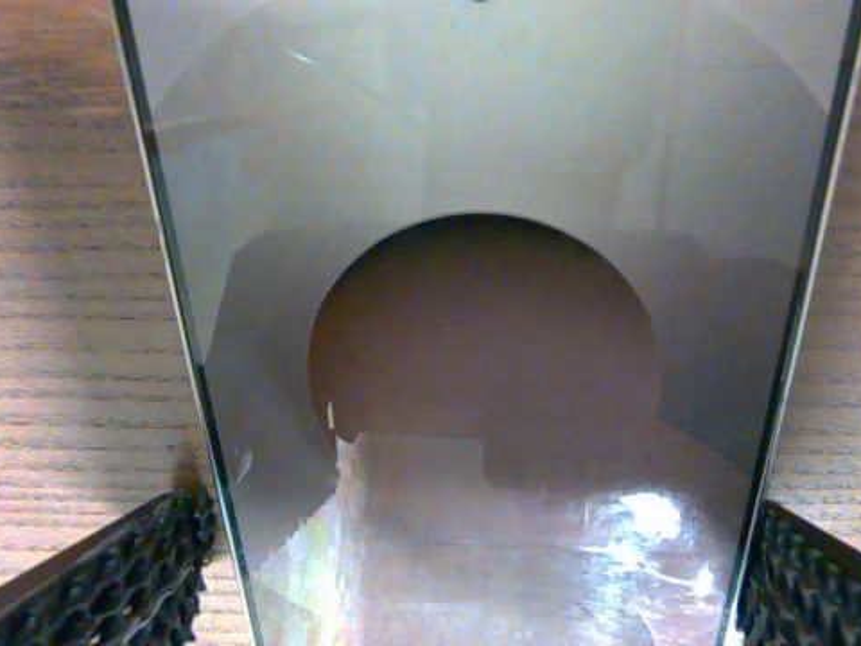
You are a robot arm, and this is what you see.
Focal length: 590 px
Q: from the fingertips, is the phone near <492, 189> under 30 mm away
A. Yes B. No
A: B. No
